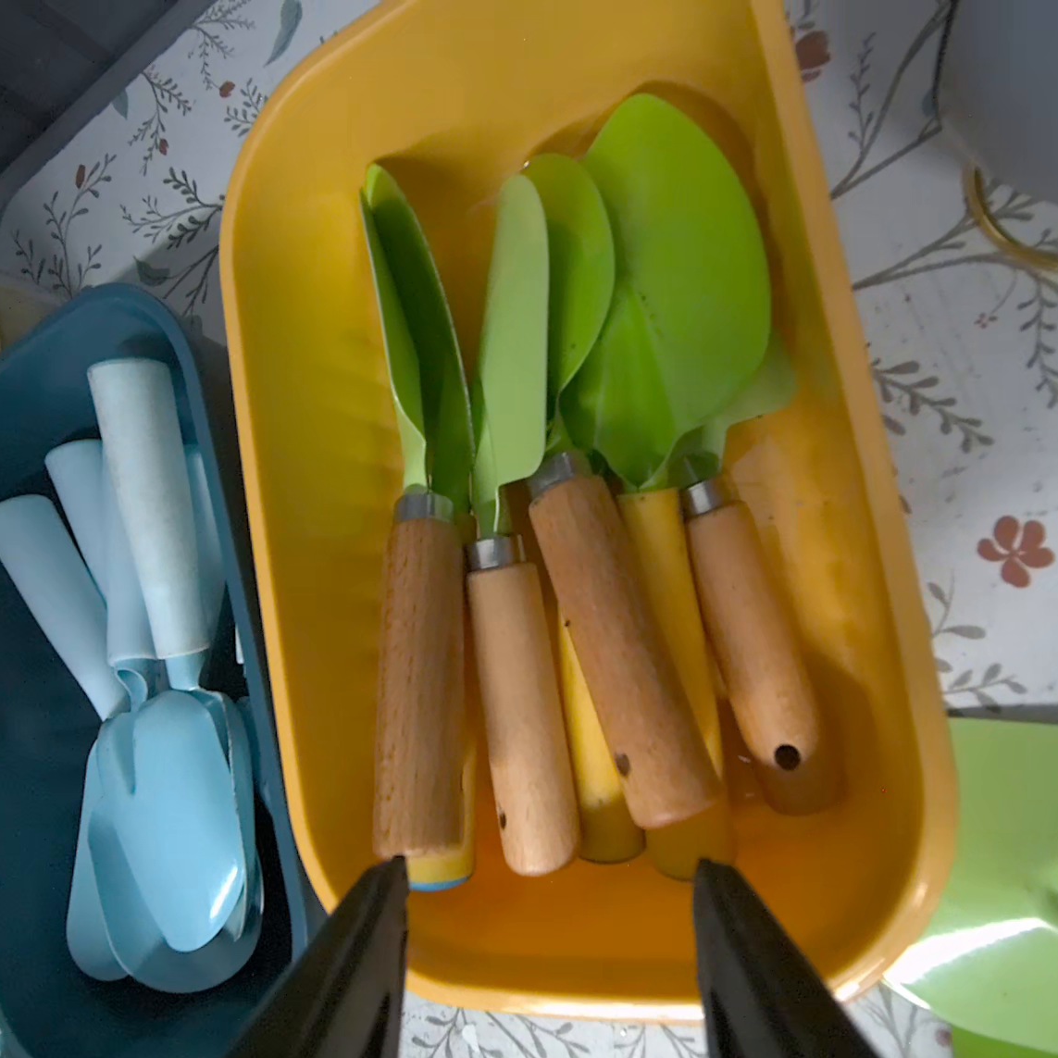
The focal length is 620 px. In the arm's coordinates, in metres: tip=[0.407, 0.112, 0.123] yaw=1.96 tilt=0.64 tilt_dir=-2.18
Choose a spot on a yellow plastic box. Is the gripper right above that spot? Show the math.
Yellow plastic box: pixel (456, 86)
Where the gripper would land: (645, 798)
Offset right in the image ≈ -0.060 m
Offset up in the image ≈ 0.185 m
Image right, in the arm's axes = (cos(yaw), sin(yaw)) = (cos(1.96), sin(1.96)) = (-0.379, 0.925)
Image up, in the arm's axes = (-sin(yaw), cos(yaw)) = (-0.925, -0.379)
Move = offset right × image right + offset up × image up = -0.060 × (-0.379, 0.925) + 0.185 × (-0.925, -0.379) = (-0.148, -0.126) m
Target = tip + move = (0.407, 0.112) + (-0.148, -0.126) = (0.259, -0.014) m
Length of the move = √((-0.148)² + (-0.126)²) = 0.194 m
Lined up (within 0.02 m)? 0.194 ≥ 0.02, so no
